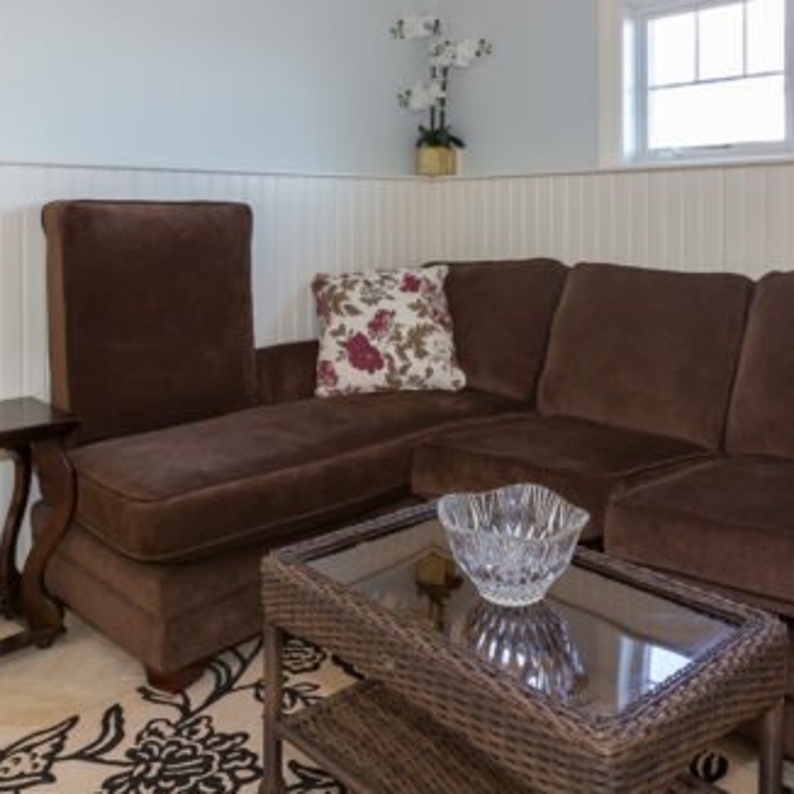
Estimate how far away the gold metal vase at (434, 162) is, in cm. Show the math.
Endpoints: (415, 161), (458, 161)
Actual span ~ 16.0 cm
Span in the image = 458 - 415 = 43 px
Focal length ~ 910 px
Distance from the camera = focal length * actual span / span in the image = 910 * 16.0 / 43 = 338.6 cm
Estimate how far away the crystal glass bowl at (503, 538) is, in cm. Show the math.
Endpoints: (437, 519), (589, 519)
Actual span ~ 23.5 cm
Span in the image = 589 - 437 = 152 px
Distance from the camera = focal length * actual span / span in the image = 910 * 23.5 / 152 = 140.7 cm
